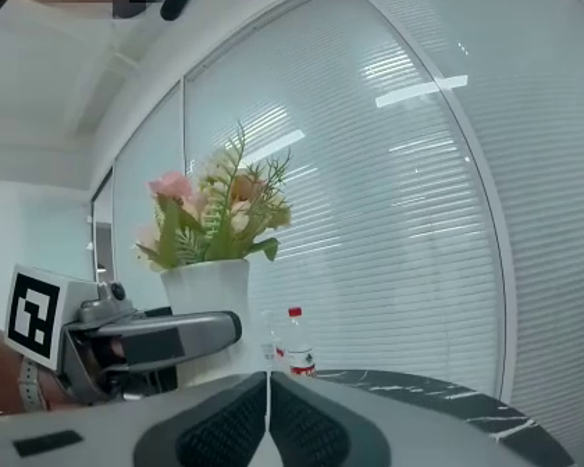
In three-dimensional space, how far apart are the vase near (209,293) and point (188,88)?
roughly 148.1 cm
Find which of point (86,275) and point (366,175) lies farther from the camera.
point (86,275)
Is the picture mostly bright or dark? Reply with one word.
Bright
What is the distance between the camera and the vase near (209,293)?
roughly 13.6 cm
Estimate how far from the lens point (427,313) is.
roughly 51.2 cm
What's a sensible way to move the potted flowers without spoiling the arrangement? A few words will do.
Grip the pot, not the blooms.
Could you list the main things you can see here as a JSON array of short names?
["flowers", "white pot", "bottle with red cap", "dark marbled tabletop", "window blinds", "gripper", "black-and-white square marker"]
